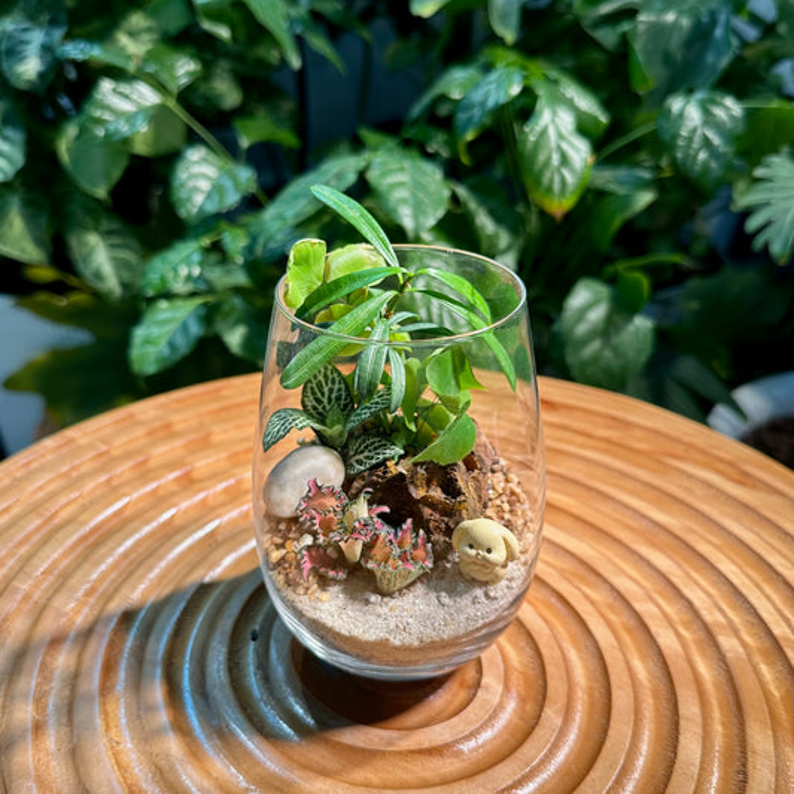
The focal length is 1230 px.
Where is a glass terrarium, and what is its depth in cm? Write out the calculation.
Pixel: (397, 453)
Endpoints: (370, 216), (401, 677)
Apparent size = √((401 - 370)² + (677 - 216)²) = 462 px
Physical size ≈ 14.2 cm
Depth = focal length × physical size / apparent size = 1230 × 14.2 / 462 = 37.8 cm
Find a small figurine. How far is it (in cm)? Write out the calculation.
Pixel: (484, 548)
Endpoints: (464, 522), (504, 575)
Apparent size = √((504 - 464)² + (575 - 522)²) = 66 px
Physical size ≈ 2.0 cm
Depth = focal length × physical size / apparent size = 1230 × 2.0 / 66 = 37.3 cm
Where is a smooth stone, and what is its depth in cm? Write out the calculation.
Pixel: (300, 477)
Endpoints: (265, 504), (337, 452)
Apparent size = √((337 - 265)² + (504 - 452)²) = 89 px
Physical size ≈ 2.7 cm
Depth = focal length × physical size / apparent size = 1230 × 2.7 / 89 = 37.3 cm
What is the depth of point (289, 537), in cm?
38.6
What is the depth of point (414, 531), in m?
0.38
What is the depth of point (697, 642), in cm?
42.1
